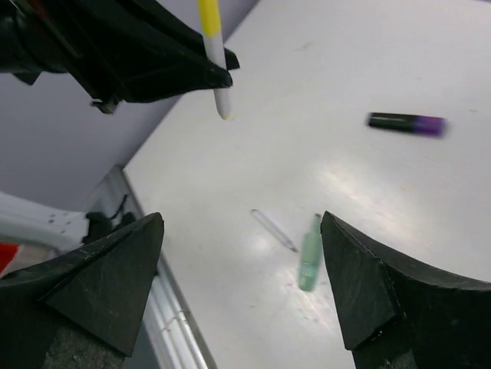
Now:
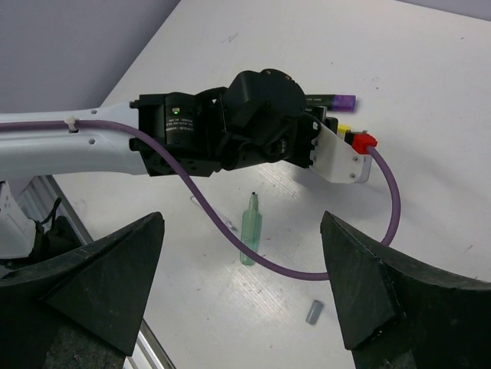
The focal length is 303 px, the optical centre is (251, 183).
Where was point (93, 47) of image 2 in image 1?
hidden
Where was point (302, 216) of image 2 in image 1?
hidden
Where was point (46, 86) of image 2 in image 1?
hidden
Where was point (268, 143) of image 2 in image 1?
moved
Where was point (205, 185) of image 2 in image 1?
[268, 200]
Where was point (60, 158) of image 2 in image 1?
moved
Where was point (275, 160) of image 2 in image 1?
moved
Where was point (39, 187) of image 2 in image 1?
[113, 181]
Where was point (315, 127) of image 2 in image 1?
moved
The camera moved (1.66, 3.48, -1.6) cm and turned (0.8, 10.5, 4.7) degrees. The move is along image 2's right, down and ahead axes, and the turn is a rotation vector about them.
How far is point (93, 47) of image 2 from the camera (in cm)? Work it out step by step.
Match in image 1: hidden, so can't triangulate
Estimated depth ~ 73.7 cm
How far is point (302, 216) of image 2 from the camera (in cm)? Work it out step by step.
Match in image 1: hidden, so can't triangulate
Estimated depth ~ 45.7 cm
